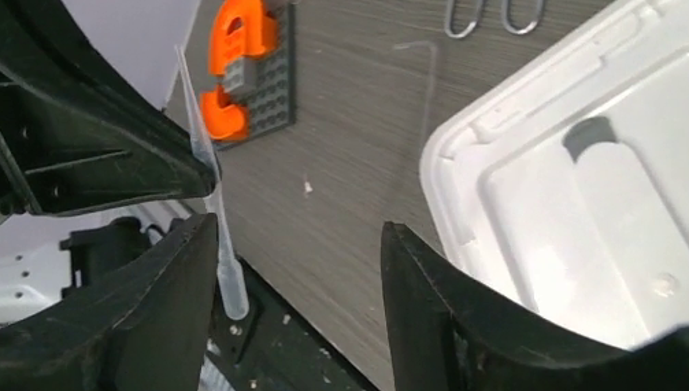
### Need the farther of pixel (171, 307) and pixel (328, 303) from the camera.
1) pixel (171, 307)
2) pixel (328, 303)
2)

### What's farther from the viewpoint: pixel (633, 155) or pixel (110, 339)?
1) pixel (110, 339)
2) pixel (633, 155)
2)

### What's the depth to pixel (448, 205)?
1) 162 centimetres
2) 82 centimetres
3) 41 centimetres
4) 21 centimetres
3)

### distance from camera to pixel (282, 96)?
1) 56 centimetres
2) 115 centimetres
1)

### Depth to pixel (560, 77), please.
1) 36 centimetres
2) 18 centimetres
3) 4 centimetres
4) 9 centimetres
1)

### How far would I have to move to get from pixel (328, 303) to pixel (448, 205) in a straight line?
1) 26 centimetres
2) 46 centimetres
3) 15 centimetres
3)

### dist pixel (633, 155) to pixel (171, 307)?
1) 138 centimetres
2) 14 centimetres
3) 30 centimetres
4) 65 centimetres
3)

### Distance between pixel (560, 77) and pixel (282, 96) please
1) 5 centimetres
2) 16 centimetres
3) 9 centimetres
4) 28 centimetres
4)

